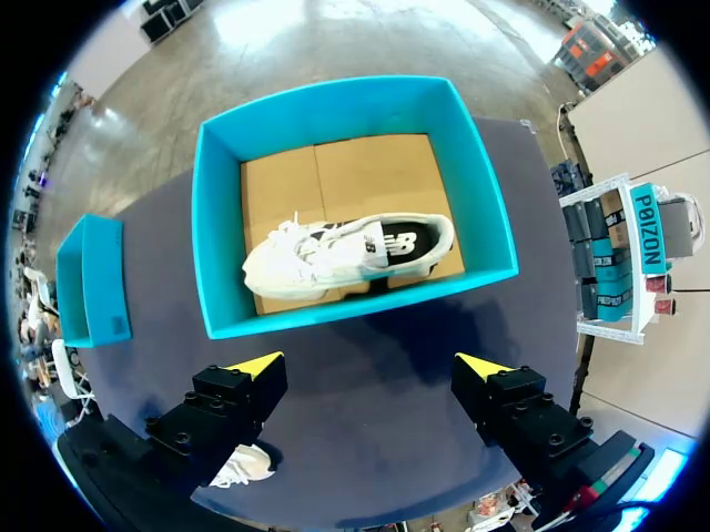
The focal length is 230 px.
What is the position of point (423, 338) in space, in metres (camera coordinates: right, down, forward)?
(0.087, 0.110, 0.371)

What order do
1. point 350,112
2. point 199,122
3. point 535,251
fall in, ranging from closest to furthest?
point 350,112 < point 535,251 < point 199,122

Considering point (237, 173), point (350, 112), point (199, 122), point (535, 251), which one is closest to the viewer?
point (350, 112)

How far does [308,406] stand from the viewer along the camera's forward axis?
0.355 metres

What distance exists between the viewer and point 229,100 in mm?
1134

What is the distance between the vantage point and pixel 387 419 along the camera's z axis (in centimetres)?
36.2

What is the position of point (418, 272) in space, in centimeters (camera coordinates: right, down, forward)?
(6.2, -0.1, 29.7)

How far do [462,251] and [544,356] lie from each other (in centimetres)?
32.0

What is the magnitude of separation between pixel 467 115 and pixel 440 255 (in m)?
0.199

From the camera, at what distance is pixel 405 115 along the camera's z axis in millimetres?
322

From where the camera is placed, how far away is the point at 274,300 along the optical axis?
350 millimetres

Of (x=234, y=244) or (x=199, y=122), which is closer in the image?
(x=234, y=244)

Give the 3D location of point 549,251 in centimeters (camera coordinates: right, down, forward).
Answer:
(38.7, -4.7, 39.5)

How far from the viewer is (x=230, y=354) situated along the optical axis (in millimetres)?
348

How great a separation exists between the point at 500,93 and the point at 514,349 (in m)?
2.020

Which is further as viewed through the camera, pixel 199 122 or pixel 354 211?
pixel 199 122

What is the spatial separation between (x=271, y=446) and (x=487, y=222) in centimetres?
55.4

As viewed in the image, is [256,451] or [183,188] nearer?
[256,451]

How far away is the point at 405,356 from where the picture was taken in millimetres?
368

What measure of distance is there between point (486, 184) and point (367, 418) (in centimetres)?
41.7

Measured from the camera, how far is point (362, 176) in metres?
0.368

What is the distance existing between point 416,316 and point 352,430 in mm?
245

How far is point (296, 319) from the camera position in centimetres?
22.4
